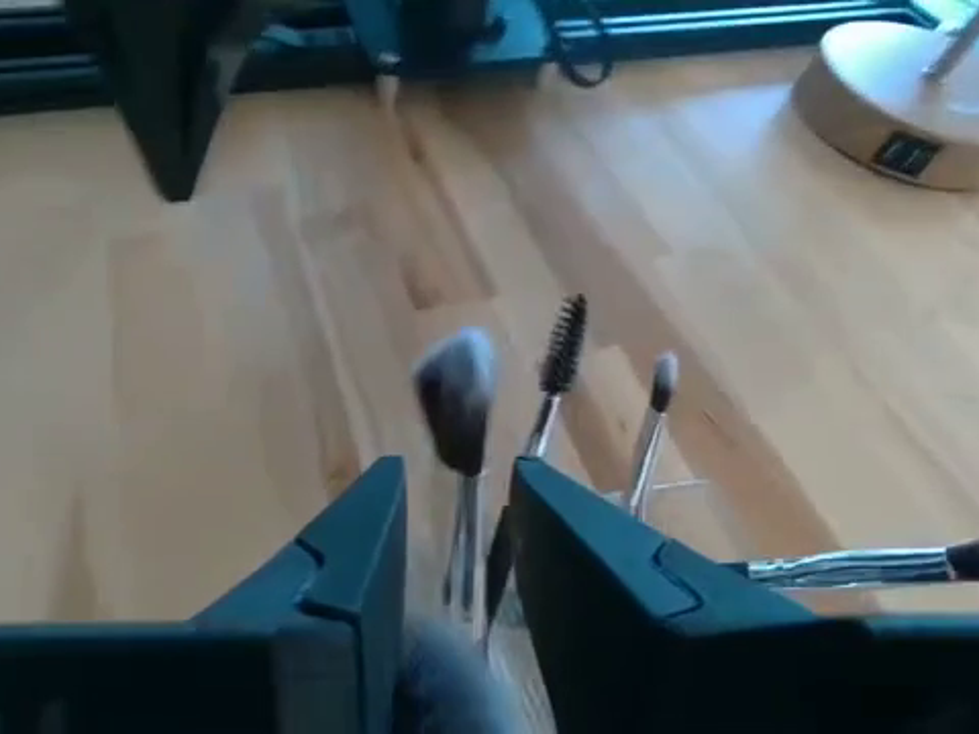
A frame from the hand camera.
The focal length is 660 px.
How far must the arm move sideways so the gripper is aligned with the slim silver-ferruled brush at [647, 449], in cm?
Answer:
right: 8.8 centimeters
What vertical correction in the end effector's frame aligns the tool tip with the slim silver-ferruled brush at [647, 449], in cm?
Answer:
down: 7.1 centimeters
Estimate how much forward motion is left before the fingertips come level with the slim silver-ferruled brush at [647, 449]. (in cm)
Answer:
14.7 centimeters
